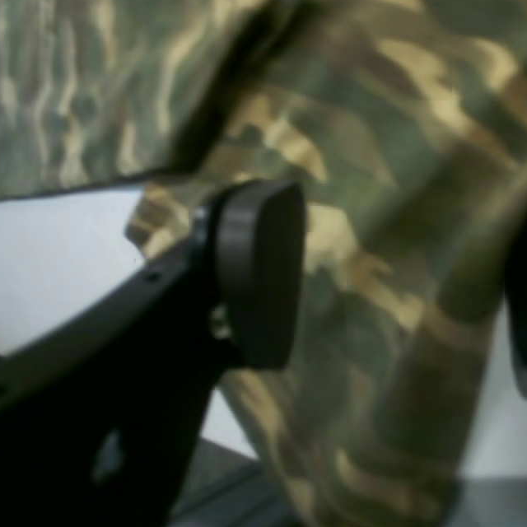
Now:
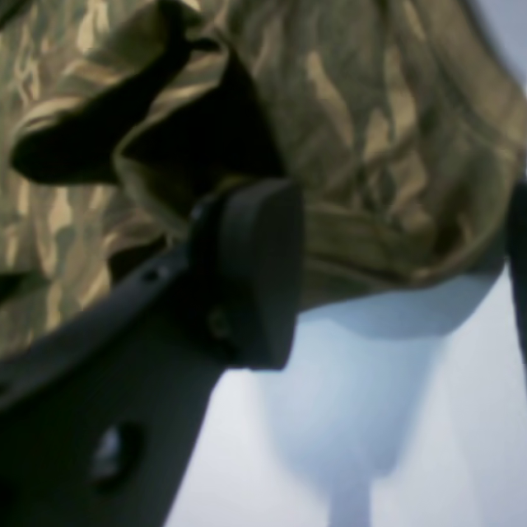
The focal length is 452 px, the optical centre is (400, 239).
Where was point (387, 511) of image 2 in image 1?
out of view
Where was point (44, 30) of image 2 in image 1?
out of view
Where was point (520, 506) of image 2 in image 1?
out of view
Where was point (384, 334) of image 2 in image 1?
out of view
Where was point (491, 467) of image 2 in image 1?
out of view
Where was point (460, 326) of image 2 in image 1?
out of view
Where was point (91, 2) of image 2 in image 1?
out of view
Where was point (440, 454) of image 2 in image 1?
out of view
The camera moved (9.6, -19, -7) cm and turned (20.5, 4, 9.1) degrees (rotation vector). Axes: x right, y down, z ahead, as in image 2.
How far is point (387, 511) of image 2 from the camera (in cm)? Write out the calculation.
In image 1: out of view, so can't triangulate
Estimated depth ≈ 15.0 cm
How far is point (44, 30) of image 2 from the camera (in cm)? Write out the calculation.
In image 1: out of view, so can't triangulate
Estimated depth ≈ 32.7 cm
